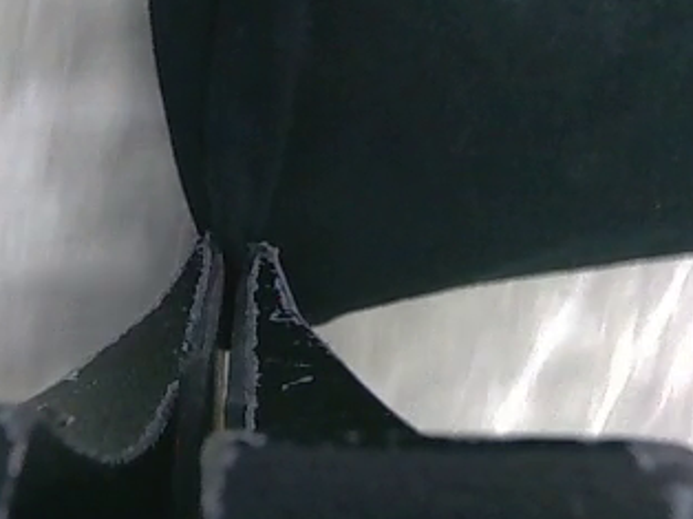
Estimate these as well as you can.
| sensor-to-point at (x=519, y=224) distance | 0.184m |
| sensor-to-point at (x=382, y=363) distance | 0.182m |
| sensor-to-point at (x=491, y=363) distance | 0.196m |
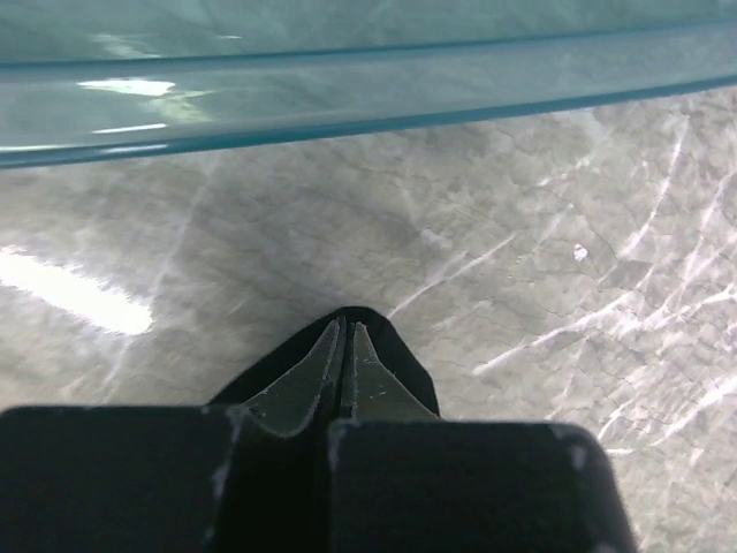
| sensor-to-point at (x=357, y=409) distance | 0.078m |
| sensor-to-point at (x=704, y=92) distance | 0.188m |
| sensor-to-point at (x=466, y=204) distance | 0.165m |
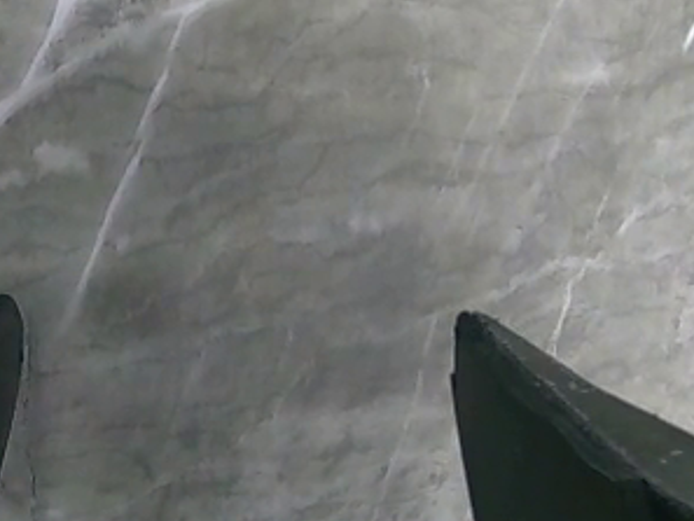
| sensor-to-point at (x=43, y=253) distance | 0.154m |
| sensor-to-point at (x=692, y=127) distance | 0.209m |
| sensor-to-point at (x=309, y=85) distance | 0.167m |
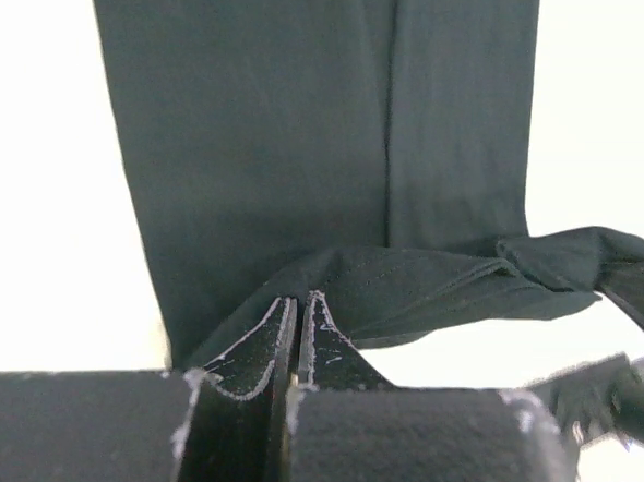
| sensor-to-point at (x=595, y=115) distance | 0.341m |
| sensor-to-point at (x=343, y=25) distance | 0.225m |
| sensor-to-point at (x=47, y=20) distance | 0.168m |
